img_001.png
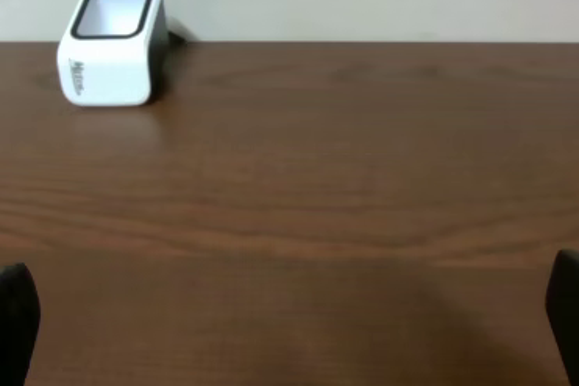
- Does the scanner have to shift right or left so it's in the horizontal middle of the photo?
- Right
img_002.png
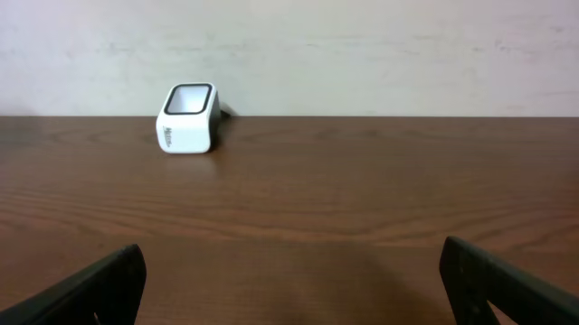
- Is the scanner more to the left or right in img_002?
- Left
